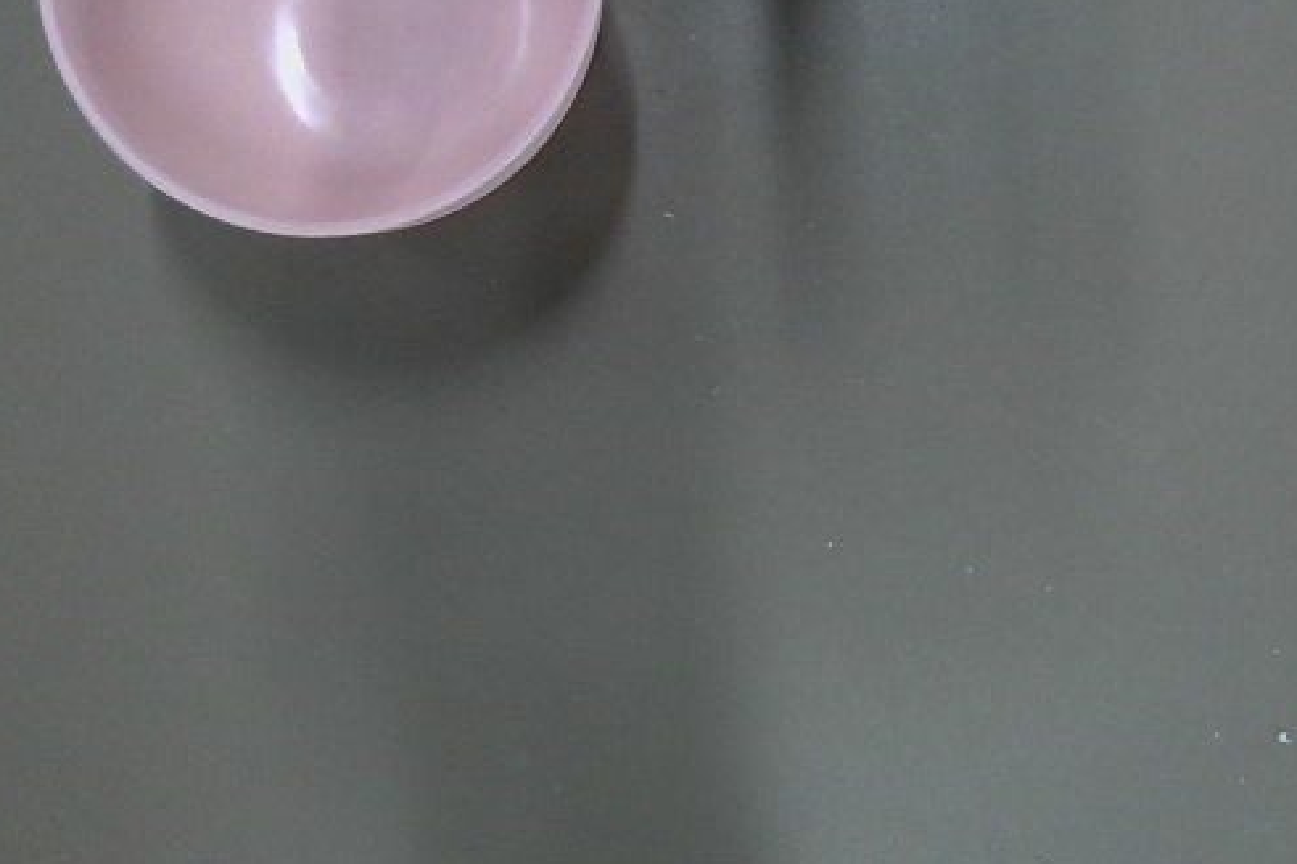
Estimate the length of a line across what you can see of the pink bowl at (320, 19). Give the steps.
Physical size ~ 13.2 cm
Opposite edges: (46, 26), (595, 26)
Size in the image = 595 - 46 = 549 px
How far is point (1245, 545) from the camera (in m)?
0.342
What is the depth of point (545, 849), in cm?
34.4
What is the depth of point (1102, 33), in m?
0.343
